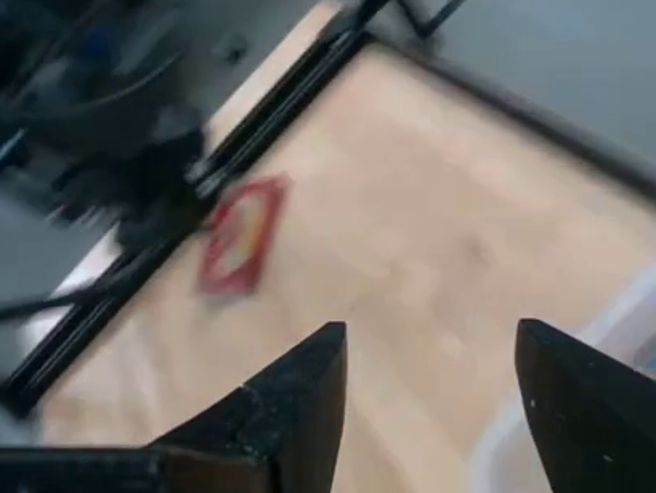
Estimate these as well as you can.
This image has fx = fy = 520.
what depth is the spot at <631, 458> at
61 millimetres

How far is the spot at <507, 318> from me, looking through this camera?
425 millimetres

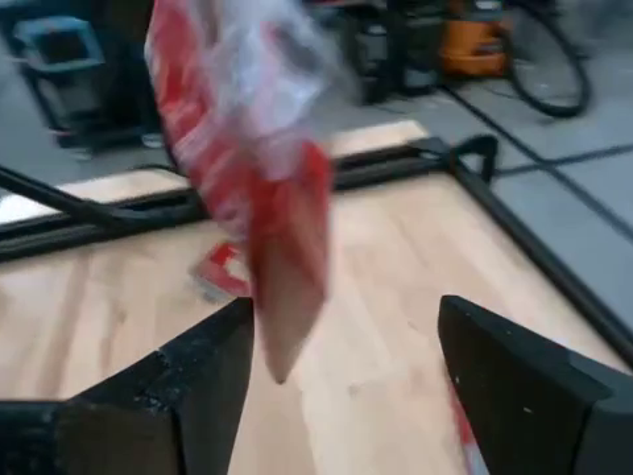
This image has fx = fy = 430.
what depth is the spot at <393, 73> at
2803 millimetres

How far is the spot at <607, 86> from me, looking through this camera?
2785 millimetres

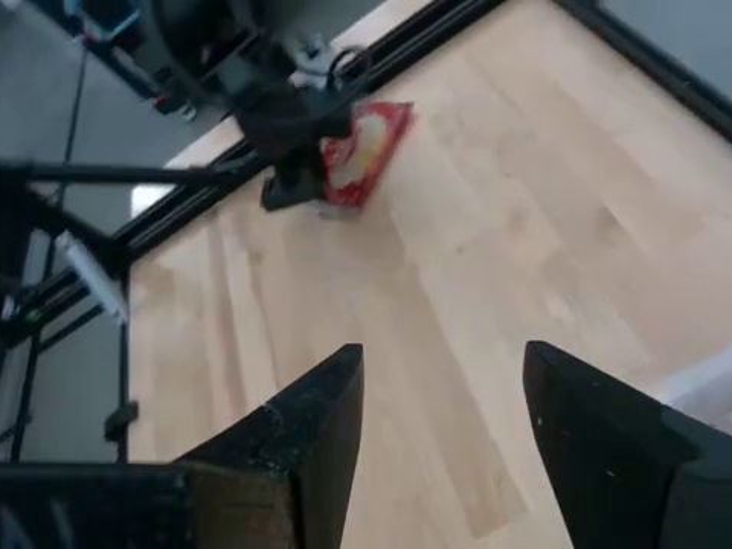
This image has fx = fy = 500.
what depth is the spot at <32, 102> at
4253 millimetres

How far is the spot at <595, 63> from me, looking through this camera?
520 millimetres

